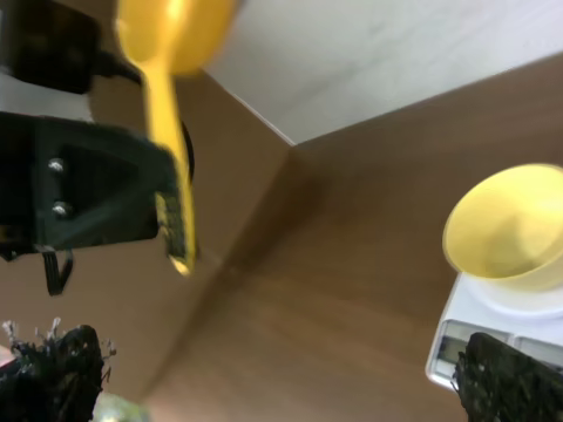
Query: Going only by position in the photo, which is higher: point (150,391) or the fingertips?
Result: the fingertips
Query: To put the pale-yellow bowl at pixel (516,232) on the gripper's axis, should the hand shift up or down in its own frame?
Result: down
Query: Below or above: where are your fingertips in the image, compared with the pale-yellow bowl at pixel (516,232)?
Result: below
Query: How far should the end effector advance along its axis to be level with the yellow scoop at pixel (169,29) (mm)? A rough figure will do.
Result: 114 millimetres
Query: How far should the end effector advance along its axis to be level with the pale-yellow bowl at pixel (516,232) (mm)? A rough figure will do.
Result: 250 millimetres
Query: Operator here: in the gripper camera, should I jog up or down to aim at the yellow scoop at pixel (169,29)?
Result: up
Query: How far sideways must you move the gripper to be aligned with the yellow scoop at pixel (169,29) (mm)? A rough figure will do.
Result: 52 millimetres left
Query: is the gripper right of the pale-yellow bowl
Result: no
